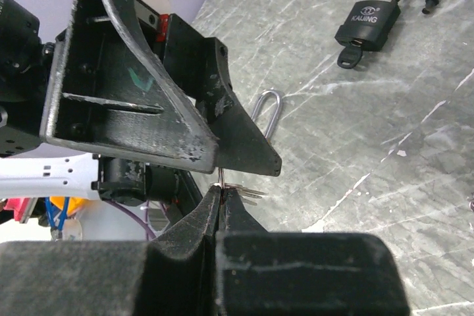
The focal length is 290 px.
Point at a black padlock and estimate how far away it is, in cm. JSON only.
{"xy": [361, 35], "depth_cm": 31.7}
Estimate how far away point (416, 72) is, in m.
0.30
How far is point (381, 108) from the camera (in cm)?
31.5
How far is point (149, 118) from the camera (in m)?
0.13
